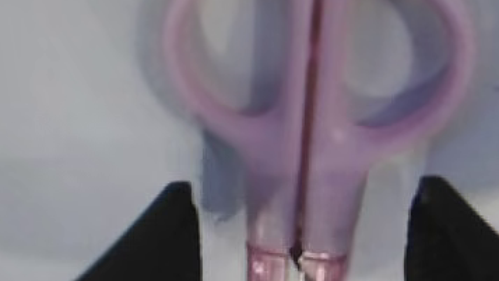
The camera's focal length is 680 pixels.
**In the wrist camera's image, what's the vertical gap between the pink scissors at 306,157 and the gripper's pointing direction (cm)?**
The pink scissors at 306,157 is 0.5 centimeters up.

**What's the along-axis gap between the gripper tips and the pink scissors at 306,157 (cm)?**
0.5 centimeters or so.

